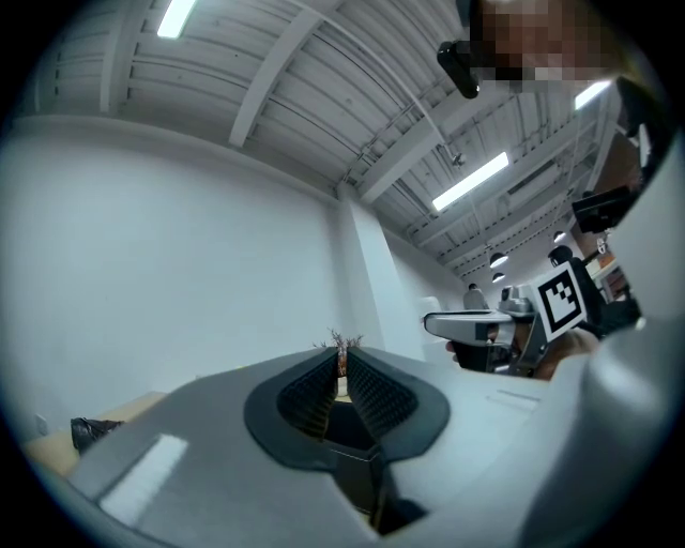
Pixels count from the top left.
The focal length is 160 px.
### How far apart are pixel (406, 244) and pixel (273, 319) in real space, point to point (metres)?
2.79 metres

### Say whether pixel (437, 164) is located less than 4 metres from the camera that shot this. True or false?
True

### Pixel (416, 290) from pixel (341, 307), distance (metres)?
1.58 metres

